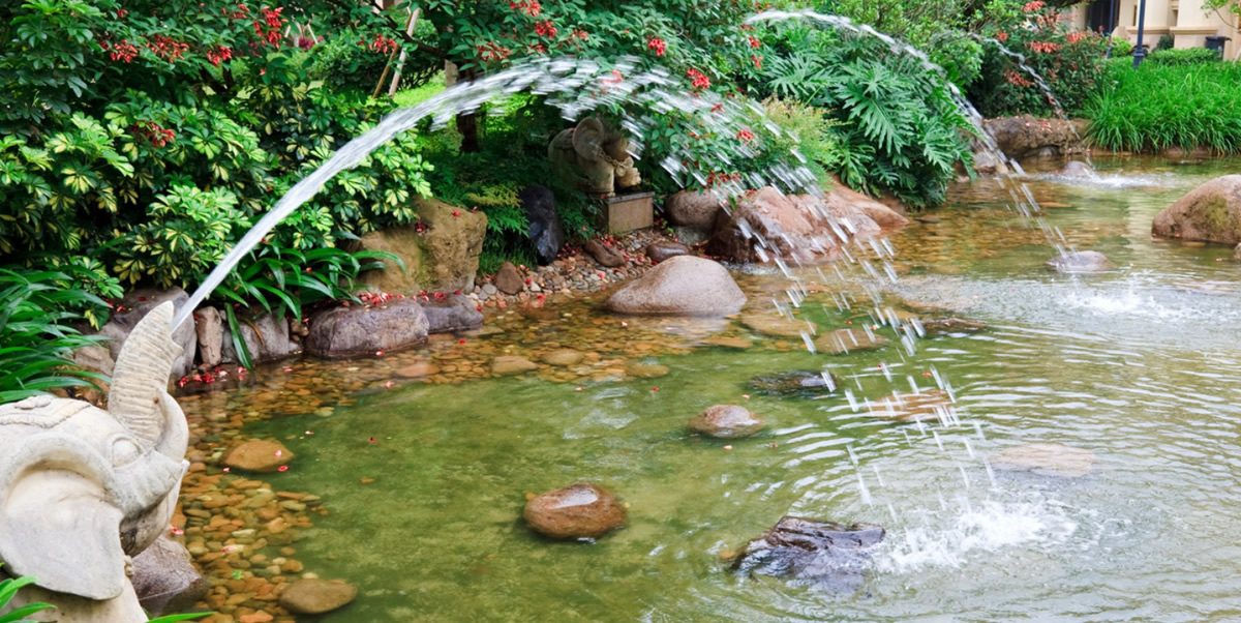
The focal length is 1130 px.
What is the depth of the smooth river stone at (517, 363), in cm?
823.4
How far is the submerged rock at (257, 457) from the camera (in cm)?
646.9
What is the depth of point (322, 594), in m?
4.855
